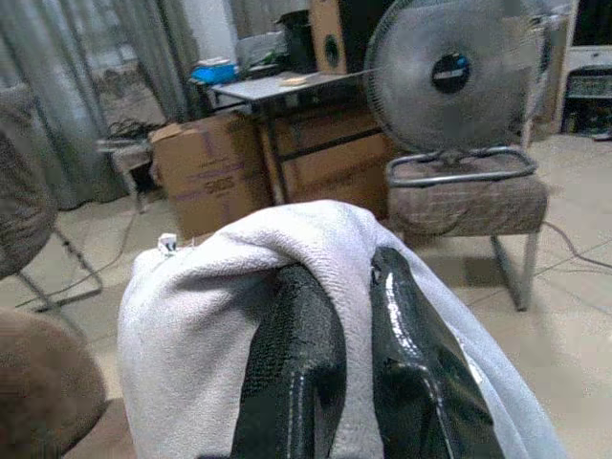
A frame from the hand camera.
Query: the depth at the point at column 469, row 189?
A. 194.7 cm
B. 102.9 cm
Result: B. 102.9 cm
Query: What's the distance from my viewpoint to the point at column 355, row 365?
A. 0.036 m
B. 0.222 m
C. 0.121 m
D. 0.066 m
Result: D. 0.066 m
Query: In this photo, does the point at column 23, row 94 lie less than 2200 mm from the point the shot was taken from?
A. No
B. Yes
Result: B. Yes
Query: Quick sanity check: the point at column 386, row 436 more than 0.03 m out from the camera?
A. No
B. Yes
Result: B. Yes
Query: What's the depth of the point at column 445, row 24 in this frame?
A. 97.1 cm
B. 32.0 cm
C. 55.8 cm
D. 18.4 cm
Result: A. 97.1 cm
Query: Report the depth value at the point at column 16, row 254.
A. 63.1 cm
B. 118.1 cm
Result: B. 118.1 cm
